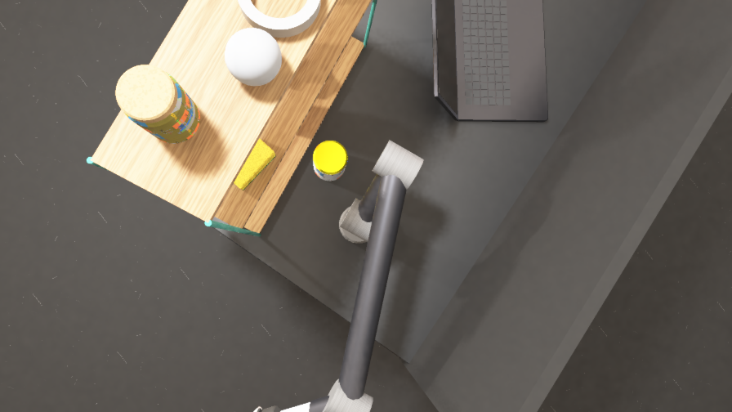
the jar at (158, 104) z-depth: 0.51 m
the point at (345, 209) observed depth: 1.14 m
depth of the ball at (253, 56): 0.57 m
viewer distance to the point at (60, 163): 1.78 m
